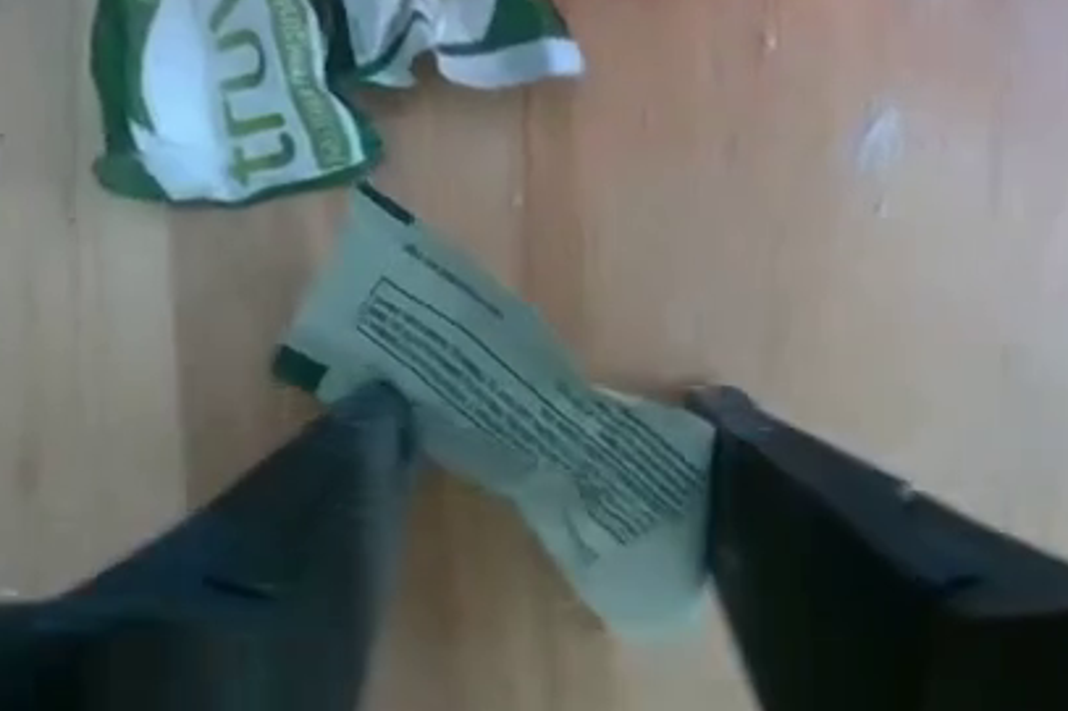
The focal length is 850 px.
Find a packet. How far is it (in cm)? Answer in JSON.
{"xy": [586, 452], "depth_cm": 9.1}
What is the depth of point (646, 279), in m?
0.102
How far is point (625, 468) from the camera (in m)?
0.091
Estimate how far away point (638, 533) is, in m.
0.093
